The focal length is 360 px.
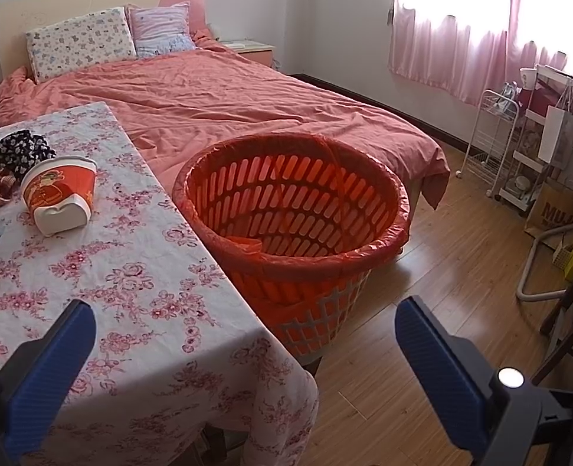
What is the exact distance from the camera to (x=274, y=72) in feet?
5.94

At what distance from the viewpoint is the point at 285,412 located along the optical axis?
301mm

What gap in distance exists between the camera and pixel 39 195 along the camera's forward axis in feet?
0.96

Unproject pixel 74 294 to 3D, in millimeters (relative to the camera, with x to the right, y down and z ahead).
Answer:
(-166, 52, 250)

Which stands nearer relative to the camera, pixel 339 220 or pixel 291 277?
pixel 291 277

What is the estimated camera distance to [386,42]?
8.169 ft

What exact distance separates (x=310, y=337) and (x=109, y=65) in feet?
6.64

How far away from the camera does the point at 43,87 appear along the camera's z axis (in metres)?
1.50

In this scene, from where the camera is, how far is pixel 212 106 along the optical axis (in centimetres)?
134.0

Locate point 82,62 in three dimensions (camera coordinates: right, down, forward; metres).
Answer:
(-1.191, -0.997, 1.723)

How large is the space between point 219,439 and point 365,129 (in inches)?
41.36

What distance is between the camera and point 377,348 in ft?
3.59

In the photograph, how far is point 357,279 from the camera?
1.295 ft

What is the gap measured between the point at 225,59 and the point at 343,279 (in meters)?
2.00

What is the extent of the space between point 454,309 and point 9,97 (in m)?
2.29

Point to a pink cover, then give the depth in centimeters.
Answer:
[238, 101], 140.0 centimeters

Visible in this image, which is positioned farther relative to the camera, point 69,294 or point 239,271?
point 239,271

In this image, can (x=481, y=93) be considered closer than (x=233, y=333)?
No
